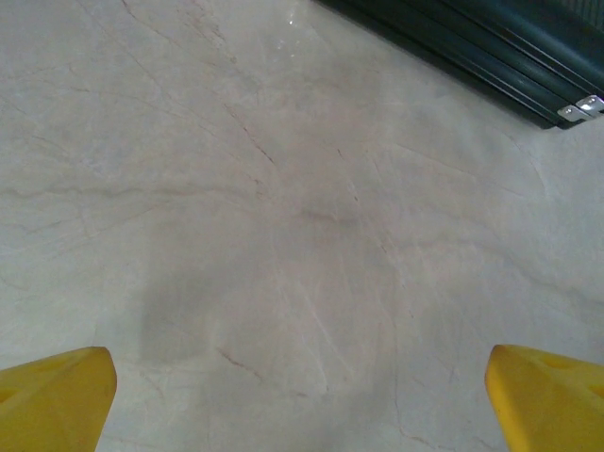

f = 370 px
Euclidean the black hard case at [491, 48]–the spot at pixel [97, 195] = 22.0cm.
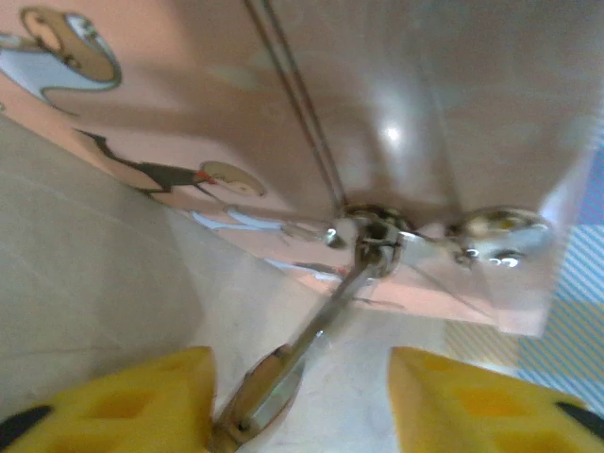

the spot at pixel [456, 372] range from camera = 7.4cm.
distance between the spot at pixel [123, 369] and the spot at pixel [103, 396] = 1.7cm.
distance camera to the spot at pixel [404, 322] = 28.6cm.
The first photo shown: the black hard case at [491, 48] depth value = 20.5cm.
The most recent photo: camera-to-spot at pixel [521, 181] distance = 5.3cm.
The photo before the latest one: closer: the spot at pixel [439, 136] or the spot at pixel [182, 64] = The spot at pixel [182, 64].
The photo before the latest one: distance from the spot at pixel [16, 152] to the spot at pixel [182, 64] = 8.7cm.
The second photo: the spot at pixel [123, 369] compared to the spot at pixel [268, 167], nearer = The spot at pixel [268, 167].
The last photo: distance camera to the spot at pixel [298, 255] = 11.5cm.
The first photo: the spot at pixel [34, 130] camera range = 16.4cm.
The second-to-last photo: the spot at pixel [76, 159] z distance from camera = 16.7cm.
